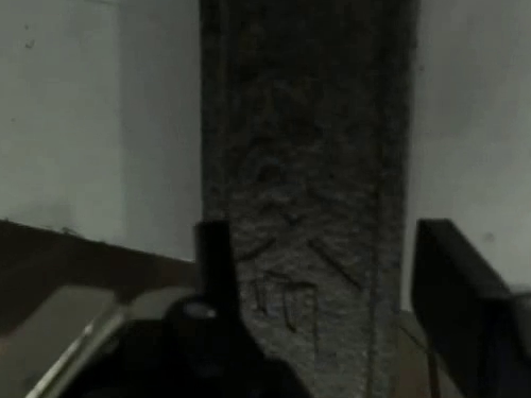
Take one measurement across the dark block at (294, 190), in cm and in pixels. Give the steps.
True span ≈ 4.8 cm
Endpoints: (201, 188), (405, 193)
Span in pixels = sqrt((405 - 201)^2 + (193 - 188)^2) = 204 px
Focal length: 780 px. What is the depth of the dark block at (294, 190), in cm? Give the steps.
Distance = focal length * true span / span in pixels = 780 * 4.8 / 204 = 18.4 cm
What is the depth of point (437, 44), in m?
0.20
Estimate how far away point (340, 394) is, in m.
0.18
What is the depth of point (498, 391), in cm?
12.8
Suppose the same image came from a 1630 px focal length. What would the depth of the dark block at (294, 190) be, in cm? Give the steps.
Distance = focal length * true span / span in pixels = 1630 * 4.8 / 204 = 38.4 cm
